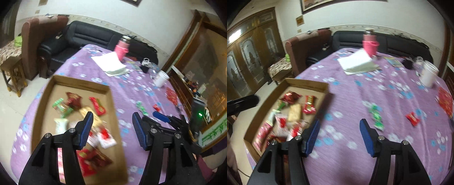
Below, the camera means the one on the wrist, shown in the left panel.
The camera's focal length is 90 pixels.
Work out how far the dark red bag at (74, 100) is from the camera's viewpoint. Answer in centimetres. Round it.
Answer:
21 cm
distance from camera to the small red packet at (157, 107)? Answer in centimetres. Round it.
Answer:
40 cm
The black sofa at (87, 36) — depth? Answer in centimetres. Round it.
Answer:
121 cm
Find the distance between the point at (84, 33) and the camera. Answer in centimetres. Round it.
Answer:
117 cm
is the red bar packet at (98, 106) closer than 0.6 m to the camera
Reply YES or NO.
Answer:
YES
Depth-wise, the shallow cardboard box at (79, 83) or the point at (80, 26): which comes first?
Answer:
The shallow cardboard box at (79, 83)
